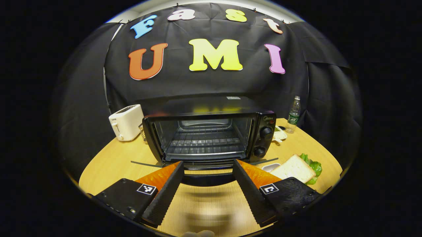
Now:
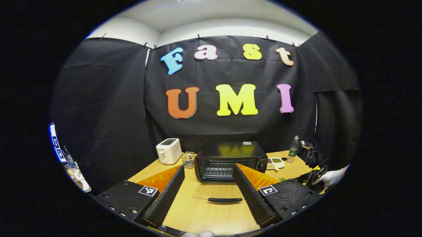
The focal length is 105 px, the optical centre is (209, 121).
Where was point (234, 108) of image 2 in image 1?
[212, 61]
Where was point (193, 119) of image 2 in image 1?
[159, 78]
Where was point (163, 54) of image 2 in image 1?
[134, 24]
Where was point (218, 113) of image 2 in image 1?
[191, 68]
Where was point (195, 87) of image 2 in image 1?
[163, 43]
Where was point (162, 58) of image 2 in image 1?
[132, 27]
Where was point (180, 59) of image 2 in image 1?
[152, 23]
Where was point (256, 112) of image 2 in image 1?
[240, 67]
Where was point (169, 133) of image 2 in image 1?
[131, 100]
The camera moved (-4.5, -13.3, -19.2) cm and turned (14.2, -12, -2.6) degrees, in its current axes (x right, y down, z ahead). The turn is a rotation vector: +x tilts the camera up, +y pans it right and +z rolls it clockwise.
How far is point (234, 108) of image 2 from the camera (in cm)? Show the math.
In image 1: (212, 61)
Lens distortion: too large to triangulate
Depth by eye ~ 79.5 cm
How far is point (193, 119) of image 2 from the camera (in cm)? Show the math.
In image 1: (159, 78)
Lens distortion: too large to triangulate
Depth by eye ~ 83.2 cm
